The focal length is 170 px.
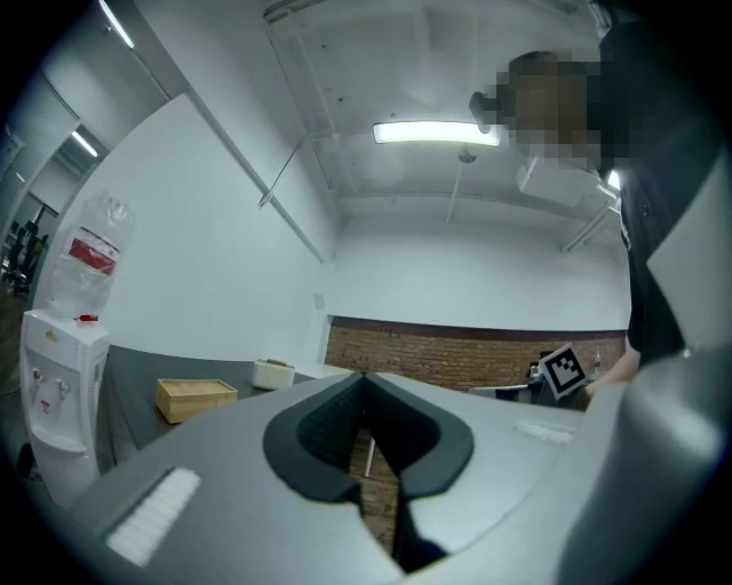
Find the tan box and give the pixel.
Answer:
(196, 398)

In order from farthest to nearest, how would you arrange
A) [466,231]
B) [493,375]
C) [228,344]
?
[466,231], [493,375], [228,344]

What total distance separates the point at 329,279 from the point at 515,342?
2446mm

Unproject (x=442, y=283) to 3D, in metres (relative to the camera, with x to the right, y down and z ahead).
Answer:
(0.939, -0.101, 1.938)

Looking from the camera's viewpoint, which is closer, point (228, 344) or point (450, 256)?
point (228, 344)

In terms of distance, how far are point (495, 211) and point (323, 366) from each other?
2933 mm

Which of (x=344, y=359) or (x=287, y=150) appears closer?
(x=287, y=150)

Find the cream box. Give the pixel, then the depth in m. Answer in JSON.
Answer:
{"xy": [271, 374], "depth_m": 0.704}

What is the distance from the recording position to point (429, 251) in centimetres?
209.7

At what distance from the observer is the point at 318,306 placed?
2070 millimetres

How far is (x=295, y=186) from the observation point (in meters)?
1.44

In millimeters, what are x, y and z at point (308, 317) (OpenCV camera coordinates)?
(-633, 288, 1964)

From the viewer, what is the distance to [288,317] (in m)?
1.62

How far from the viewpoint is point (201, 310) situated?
799 mm

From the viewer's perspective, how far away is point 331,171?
74.81 inches

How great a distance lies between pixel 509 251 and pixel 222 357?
10.402ft

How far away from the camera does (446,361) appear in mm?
1767

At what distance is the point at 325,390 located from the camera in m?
0.08

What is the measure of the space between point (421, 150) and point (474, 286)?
166.5cm
